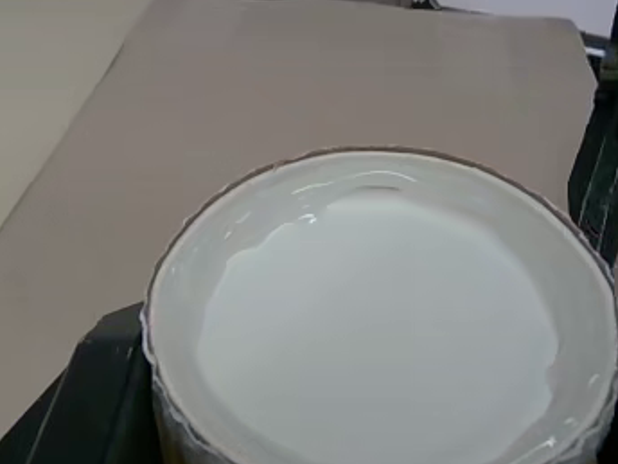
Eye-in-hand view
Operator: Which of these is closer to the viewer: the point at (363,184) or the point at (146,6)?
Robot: The point at (363,184)
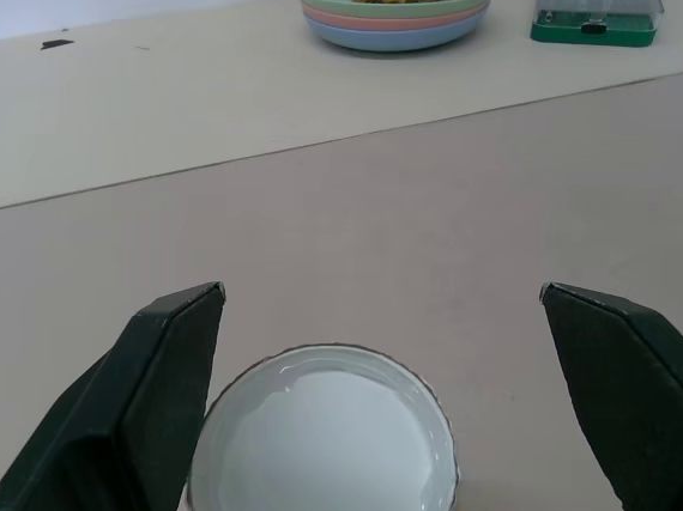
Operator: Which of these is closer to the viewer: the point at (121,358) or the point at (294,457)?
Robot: The point at (121,358)
